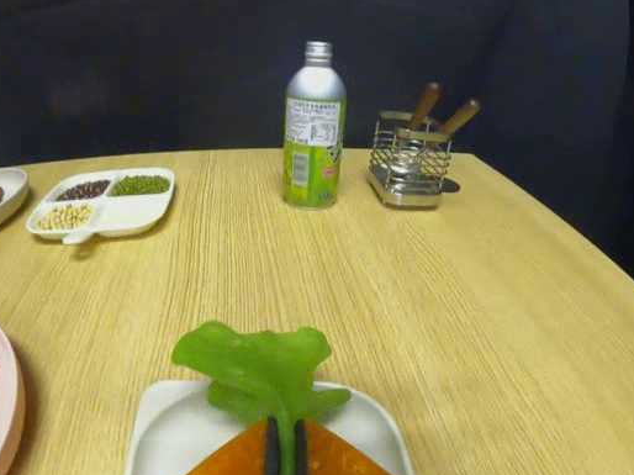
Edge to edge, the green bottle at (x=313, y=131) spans 6.5 cm.
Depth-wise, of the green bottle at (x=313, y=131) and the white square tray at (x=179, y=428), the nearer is the white square tray.
